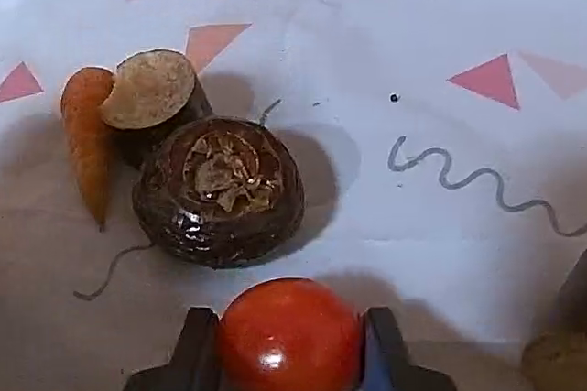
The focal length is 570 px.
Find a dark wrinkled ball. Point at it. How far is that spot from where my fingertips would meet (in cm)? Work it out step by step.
Where the fingertips would meet: pixel (291, 328), depth ≈ 12.9 cm
Dark wrinkled ball: pixel (216, 197), depth ≈ 13.5 cm
Ahead = object depth - fingertip depth = 13.5 - 12.9 = 0.6 cm
Right of the fingertips ≈ -1.8 cm
Down from the fingertips ≈ -3.1 cm
Distance = √(ahead² + right² + down²) = √(0.6² + (-1.8)² + (-3.1)²) = 3.6 cm
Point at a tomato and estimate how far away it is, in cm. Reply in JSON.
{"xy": [288, 337], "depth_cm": 10.6}
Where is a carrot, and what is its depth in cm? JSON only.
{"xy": [89, 139], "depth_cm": 16.8}
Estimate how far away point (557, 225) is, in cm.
13.7
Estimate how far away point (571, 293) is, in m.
0.100
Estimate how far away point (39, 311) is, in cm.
13.9
